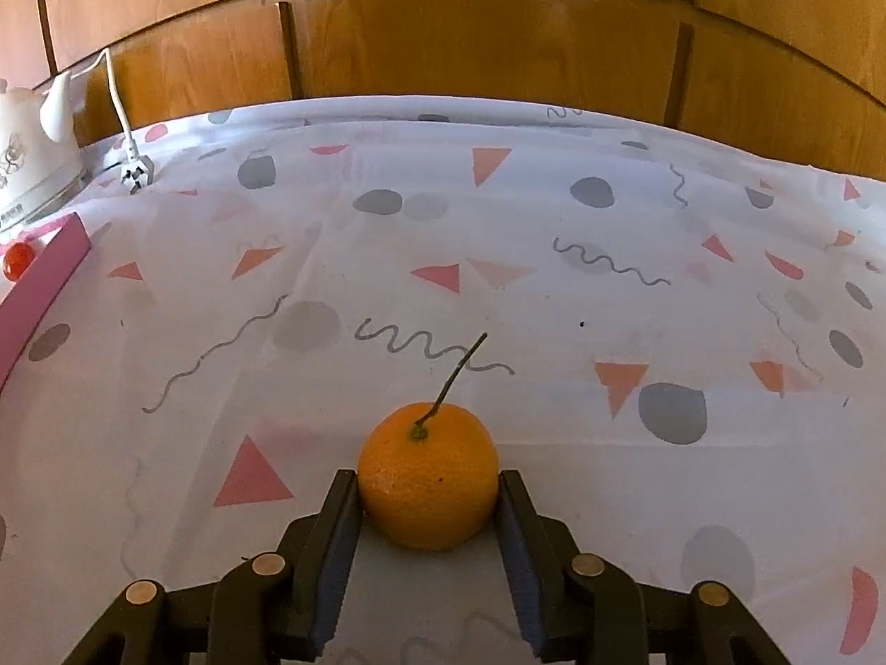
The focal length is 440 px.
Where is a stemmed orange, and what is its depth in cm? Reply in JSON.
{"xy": [427, 481], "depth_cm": 10.2}
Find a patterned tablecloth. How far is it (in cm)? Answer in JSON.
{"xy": [578, 312], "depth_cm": 18.4}
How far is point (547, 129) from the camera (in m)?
0.343
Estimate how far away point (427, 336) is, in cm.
17.5
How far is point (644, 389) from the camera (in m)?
0.153
